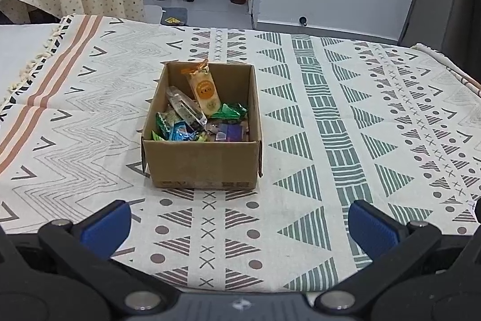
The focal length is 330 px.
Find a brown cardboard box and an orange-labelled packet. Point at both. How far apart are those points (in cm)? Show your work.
Brown cardboard box: at (202, 164), depth ≈ 42.8 cm
Orange-labelled packet: at (203, 91), depth ≈ 54.9 cm
Difference in the image plane ≈ 10.8 cm
Depth difference = 54.9 − 42.8 = 12.1 cm
Distance = √(difference in the image plane² + depth difference²) = √(10.8² + 12.1²) = 16.2 cm
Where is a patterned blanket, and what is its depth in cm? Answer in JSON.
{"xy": [334, 114], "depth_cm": 64.5}
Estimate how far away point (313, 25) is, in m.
1.86
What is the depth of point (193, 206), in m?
0.45
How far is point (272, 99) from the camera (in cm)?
66.7
